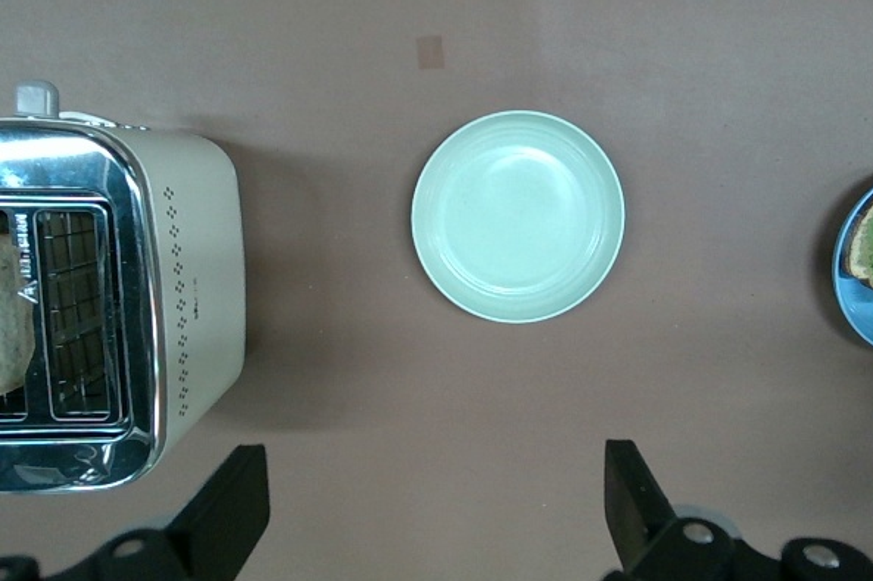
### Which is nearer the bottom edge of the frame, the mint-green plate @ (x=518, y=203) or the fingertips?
The fingertips are nearer the bottom of the frame than the mint-green plate @ (x=518, y=203).

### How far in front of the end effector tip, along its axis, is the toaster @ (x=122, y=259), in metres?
0.199 metres forward.

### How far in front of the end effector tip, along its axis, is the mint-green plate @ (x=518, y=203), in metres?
0.388 metres forward.

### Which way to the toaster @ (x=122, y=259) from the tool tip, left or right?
I'd say left.

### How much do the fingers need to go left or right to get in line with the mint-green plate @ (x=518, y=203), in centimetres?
5.1 centimetres to the right, approximately.

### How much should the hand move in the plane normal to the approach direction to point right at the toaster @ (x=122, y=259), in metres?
Move the gripper 0.214 metres to the left and 0.033 metres up.

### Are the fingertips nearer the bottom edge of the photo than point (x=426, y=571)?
No.

